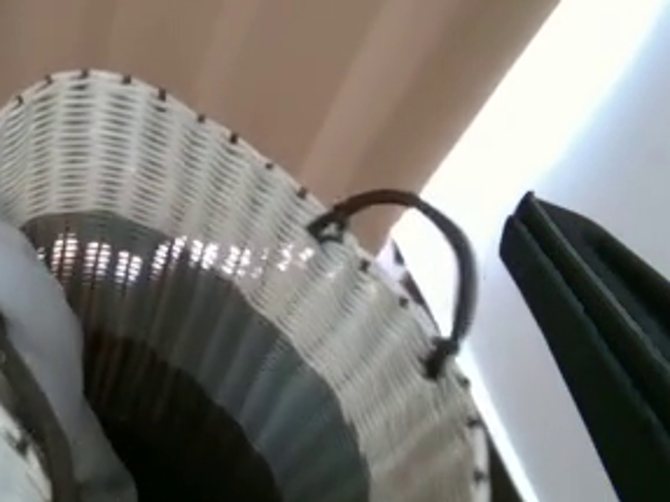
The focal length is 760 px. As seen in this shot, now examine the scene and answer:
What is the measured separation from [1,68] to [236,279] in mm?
354

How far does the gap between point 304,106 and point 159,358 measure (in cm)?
37.5

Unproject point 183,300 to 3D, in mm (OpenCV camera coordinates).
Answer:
(-139, 45, 688)

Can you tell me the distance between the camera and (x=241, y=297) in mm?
662

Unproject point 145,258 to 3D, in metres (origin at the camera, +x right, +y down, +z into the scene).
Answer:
(-0.170, 0.007, 0.671)

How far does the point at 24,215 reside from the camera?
0.61 metres

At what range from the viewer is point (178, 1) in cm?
78.1

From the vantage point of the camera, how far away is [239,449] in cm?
77.5

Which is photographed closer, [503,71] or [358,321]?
[358,321]

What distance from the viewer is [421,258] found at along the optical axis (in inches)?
43.77

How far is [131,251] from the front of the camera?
26.40 inches

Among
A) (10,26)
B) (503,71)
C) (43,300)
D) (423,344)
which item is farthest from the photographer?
(503,71)

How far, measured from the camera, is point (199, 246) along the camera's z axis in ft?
2.10

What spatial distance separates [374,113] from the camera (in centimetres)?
99.9

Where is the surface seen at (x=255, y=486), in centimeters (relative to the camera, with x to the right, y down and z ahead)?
(-8.1, 23.9, 76.7)

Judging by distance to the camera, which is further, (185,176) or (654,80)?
(654,80)

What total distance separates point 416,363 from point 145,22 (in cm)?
46.6

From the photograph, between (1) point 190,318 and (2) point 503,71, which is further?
(2) point 503,71

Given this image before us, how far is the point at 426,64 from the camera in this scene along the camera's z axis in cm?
95.7

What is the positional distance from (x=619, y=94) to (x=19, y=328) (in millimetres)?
682

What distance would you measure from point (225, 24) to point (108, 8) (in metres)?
0.13

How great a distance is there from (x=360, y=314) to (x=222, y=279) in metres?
0.13

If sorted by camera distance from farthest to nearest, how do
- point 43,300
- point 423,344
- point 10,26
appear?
point 10,26 → point 423,344 → point 43,300
